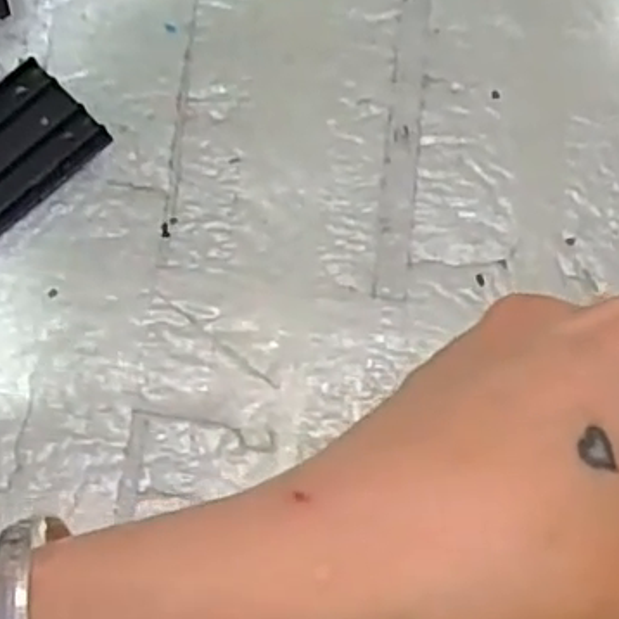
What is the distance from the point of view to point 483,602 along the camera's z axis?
148 mm

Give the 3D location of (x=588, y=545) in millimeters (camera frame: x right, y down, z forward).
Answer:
(44, 37, 155)

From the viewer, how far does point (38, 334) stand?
261 mm

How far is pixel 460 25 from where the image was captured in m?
0.299

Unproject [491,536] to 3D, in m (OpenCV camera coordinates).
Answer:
(0.028, 0.035, 0.152)

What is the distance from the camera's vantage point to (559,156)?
11.28 inches

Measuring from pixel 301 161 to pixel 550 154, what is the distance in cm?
7.2

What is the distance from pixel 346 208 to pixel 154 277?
57mm

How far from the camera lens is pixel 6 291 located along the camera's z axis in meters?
0.265

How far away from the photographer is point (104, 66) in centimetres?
28.9

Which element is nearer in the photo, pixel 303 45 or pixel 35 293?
pixel 35 293

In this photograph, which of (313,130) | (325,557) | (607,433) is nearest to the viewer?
(325,557)

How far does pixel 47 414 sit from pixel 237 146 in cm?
9.3

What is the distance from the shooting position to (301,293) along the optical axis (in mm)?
270

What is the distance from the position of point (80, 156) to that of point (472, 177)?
0.112 meters

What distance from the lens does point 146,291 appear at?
0.878 feet

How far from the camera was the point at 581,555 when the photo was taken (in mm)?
154

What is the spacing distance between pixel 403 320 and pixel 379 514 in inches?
4.69

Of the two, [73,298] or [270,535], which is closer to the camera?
[270,535]

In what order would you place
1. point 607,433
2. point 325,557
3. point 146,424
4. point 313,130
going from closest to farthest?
1. point 325,557
2. point 607,433
3. point 146,424
4. point 313,130

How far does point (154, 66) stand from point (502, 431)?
0.173 meters

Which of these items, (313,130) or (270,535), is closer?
(270,535)

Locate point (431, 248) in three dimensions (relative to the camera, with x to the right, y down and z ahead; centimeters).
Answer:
(3.4, -1.7, 27.7)
